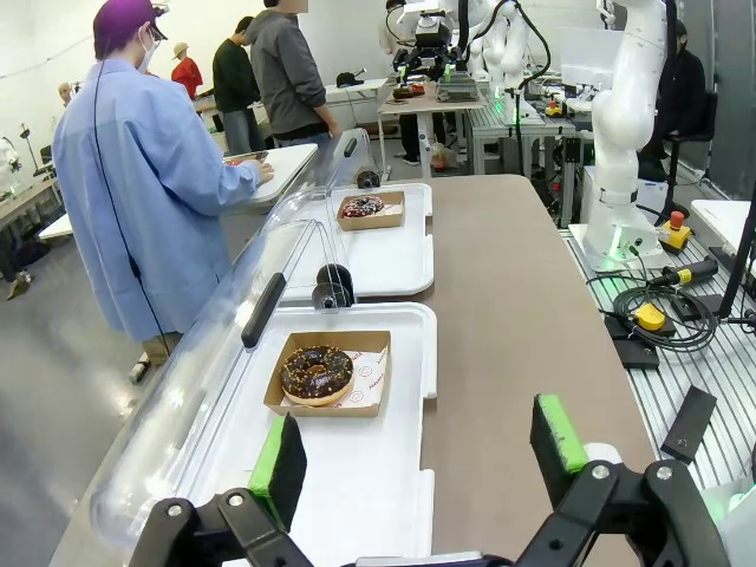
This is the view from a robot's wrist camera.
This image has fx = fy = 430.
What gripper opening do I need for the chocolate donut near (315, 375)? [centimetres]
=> roughly 8.9 cm
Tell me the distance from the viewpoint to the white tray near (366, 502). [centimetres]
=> It's about 39.1 cm away.
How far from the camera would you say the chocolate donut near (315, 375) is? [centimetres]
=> Around 52.0 cm.
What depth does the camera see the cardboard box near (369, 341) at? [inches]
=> About 22.5 in from the camera.
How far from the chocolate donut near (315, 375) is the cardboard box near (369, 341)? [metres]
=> About 0.090 m, straight-line.
